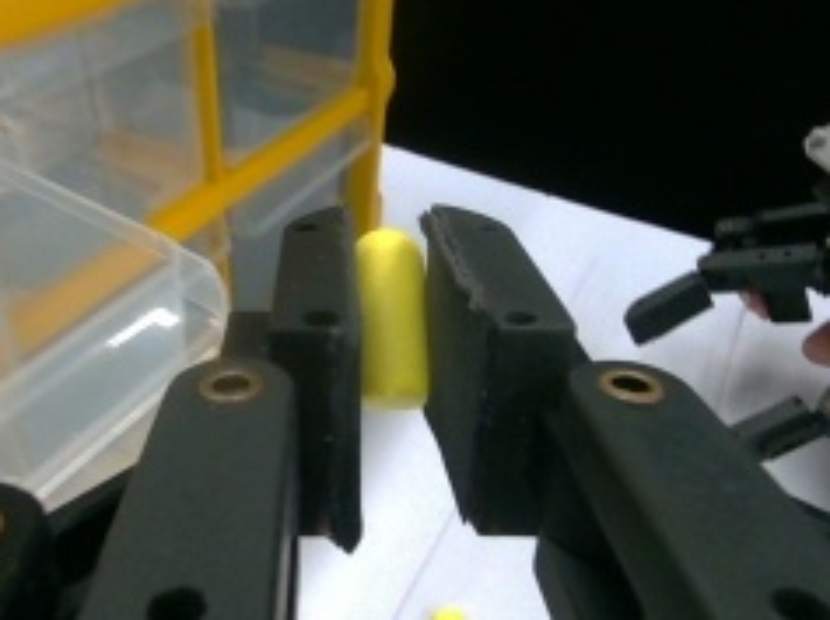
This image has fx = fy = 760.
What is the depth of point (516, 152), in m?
1.277
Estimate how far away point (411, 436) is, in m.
0.374
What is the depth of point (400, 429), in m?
0.376
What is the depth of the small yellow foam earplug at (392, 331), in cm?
10.6
